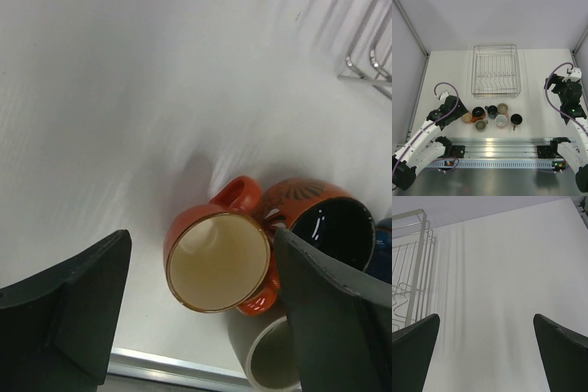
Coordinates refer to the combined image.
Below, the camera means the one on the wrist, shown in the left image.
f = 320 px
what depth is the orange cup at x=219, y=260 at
Approximately 8.6 inches.
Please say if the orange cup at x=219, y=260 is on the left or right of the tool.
Should be right.
